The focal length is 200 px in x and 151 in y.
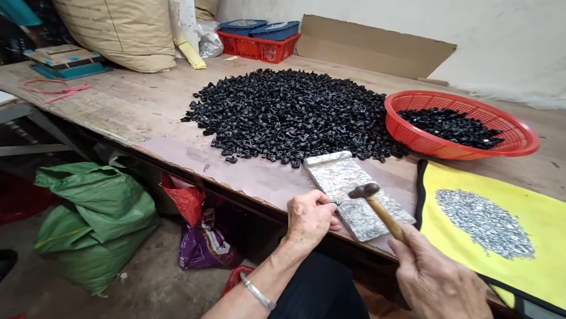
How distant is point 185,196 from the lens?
1.614ft

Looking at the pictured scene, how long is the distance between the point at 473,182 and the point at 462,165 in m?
0.080

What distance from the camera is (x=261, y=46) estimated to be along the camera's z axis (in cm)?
80.0

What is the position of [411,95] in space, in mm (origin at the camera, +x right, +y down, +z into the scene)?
(347, -232, 568)

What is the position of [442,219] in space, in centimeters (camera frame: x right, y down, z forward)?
(27.0, 13.6, 36.3)

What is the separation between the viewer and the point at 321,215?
0.275 m

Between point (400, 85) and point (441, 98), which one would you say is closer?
point (441, 98)

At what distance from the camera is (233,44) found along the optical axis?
82.1cm

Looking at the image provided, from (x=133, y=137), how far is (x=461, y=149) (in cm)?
69.6

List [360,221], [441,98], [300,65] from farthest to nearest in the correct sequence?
[300,65]
[441,98]
[360,221]

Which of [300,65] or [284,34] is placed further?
[300,65]

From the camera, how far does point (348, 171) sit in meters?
0.416

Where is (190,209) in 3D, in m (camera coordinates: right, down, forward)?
(-0.255, 0.182, 0.514)

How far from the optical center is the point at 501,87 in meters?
0.819

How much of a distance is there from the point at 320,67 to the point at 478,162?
0.707 m

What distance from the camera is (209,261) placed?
0.732 metres

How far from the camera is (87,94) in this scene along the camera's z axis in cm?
53.2

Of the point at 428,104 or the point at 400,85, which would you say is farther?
the point at 400,85

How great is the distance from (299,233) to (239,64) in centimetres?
86.4

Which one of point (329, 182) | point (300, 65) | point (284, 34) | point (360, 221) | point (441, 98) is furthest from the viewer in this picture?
point (300, 65)

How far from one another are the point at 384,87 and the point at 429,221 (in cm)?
67.8

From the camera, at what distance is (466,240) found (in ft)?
1.126

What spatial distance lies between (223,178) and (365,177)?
0.921 ft
